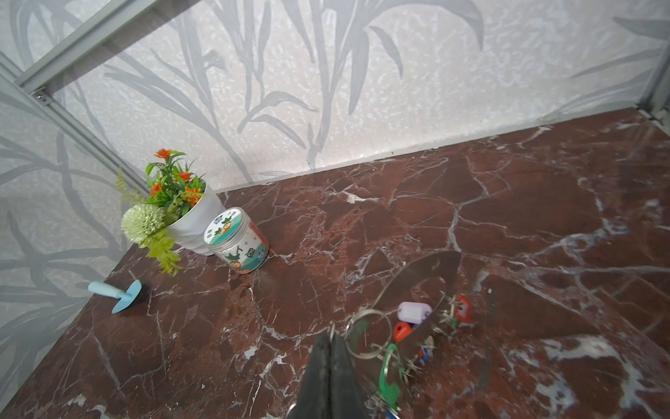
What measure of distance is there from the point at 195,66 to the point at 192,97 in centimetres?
7.2

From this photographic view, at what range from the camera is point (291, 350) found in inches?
12.65

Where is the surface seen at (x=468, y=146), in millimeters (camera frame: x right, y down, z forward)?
(263, -112, 434)

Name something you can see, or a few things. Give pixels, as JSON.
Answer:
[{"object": "flat grey oval metal keyring", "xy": [440, 261]}]

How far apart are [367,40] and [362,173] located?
221 mm

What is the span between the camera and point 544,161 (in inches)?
14.06

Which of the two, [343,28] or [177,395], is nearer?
[177,395]

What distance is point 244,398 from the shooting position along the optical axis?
0.305 meters

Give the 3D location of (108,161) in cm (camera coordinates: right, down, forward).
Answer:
(-65.1, -13.9, 70.5)

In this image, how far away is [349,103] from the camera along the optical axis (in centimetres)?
48.6

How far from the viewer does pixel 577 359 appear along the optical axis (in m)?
0.217

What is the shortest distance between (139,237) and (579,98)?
77.9 centimetres

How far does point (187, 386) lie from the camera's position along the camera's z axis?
345 mm

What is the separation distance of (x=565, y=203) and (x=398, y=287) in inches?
9.46

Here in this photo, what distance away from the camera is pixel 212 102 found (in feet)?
1.775

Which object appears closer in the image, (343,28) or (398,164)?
(343,28)

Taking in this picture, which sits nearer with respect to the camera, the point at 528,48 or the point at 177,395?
the point at 177,395

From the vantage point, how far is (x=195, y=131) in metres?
0.605
